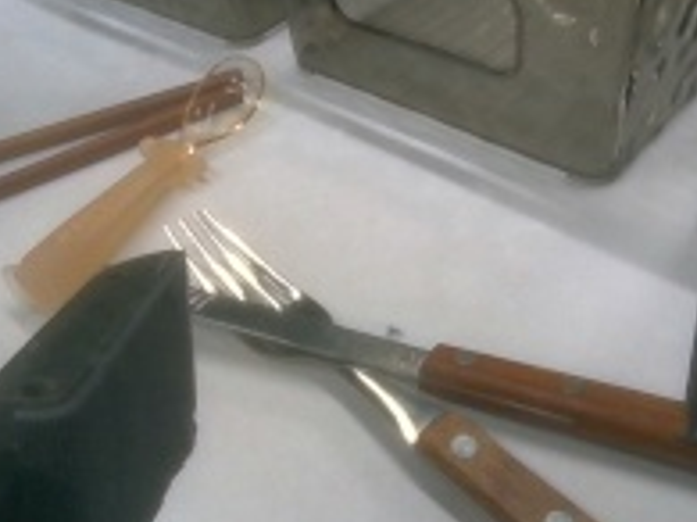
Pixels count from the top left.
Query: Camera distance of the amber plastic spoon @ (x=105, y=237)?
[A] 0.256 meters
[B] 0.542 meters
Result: A
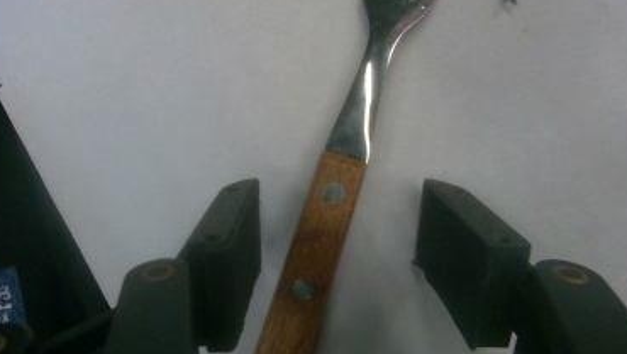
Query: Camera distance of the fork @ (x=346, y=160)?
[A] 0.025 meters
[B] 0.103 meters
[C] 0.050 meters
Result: B
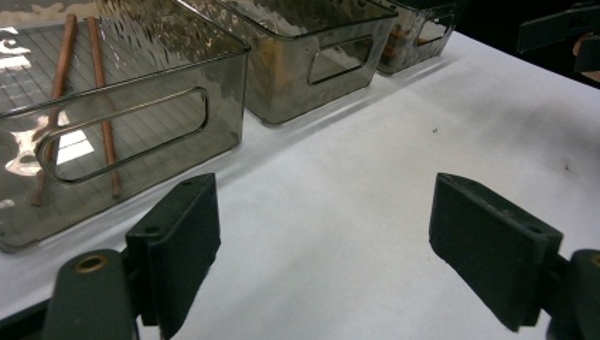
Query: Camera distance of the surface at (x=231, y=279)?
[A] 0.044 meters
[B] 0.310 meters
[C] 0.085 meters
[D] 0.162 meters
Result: D
